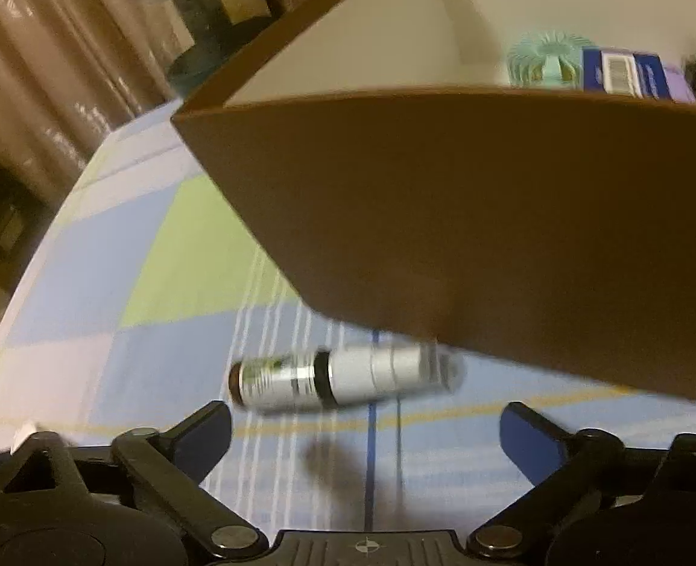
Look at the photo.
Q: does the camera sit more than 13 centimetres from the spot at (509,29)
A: yep
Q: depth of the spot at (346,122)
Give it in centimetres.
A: 10.0 centimetres
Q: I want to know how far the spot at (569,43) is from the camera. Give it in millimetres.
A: 227 millimetres
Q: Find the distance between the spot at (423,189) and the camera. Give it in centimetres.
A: 10.7 centimetres
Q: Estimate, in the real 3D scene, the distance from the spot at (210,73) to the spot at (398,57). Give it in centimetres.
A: 21.2 centimetres
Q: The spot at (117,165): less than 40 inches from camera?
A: yep
